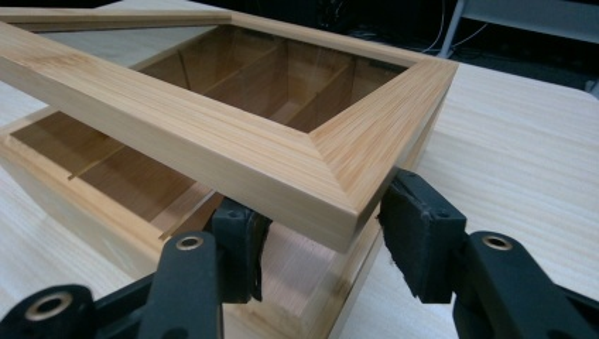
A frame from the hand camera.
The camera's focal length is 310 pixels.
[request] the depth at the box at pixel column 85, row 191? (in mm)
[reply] 151 mm
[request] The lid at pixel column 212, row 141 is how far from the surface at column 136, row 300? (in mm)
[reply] 40 mm
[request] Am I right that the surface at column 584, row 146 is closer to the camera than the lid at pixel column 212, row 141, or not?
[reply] nope
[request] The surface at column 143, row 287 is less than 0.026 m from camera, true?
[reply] nope
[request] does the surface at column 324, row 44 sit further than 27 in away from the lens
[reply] nope
